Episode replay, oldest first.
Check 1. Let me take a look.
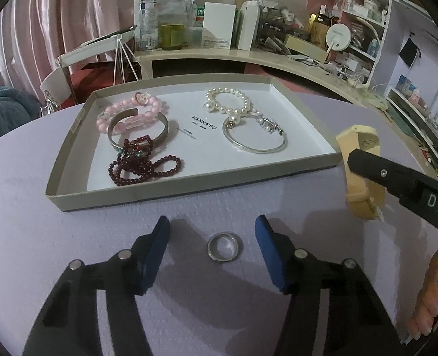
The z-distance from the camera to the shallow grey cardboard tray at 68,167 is 13cm.
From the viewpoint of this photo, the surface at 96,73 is 45cm away.
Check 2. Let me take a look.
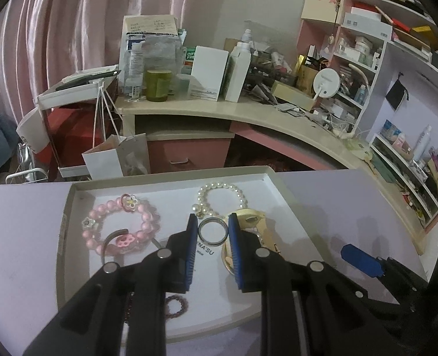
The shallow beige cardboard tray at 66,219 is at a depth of 14cm.
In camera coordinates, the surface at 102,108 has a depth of 37cm.
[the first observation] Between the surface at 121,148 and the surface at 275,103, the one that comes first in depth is the surface at 121,148.
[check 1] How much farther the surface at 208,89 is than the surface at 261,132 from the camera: 5cm.
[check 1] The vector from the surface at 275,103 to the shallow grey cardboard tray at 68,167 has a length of 29cm.
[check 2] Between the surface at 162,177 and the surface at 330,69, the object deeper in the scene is the surface at 330,69.
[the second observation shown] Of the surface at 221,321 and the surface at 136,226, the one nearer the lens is the surface at 221,321.
